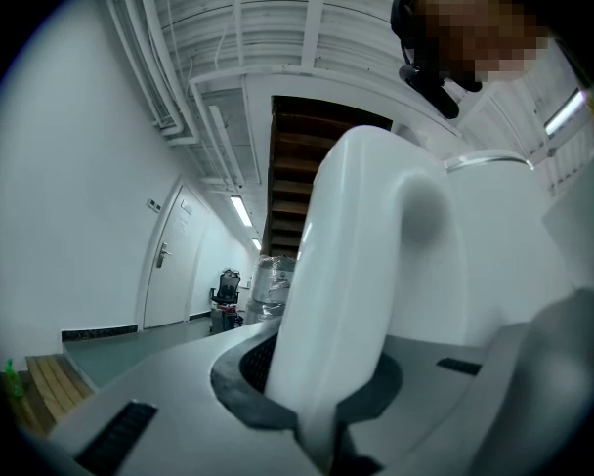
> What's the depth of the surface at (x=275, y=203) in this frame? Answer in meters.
1.933
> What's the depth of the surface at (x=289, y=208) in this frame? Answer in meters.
1.933
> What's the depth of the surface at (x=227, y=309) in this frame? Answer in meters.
2.133
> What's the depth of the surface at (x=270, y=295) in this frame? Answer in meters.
1.234
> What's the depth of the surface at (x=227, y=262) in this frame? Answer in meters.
3.904
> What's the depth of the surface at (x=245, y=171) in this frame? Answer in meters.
2.327
